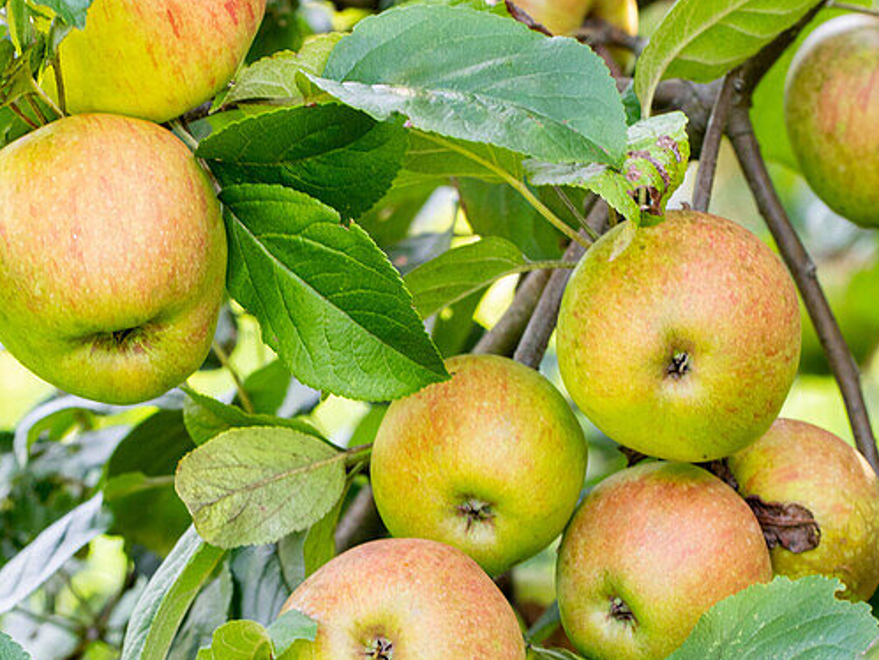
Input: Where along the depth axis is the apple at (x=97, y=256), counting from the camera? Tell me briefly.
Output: 55 cm or so.
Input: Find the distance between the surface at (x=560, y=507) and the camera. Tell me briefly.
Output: Around 62 cm.
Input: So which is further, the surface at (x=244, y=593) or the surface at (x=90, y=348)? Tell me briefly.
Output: It's the surface at (x=244, y=593).
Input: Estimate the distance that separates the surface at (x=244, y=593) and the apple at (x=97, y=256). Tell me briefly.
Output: I'd say 19 cm.
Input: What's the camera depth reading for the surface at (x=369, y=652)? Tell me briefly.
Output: It's about 56 cm away.
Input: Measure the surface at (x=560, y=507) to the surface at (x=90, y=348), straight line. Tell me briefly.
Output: I'd say 13 cm.
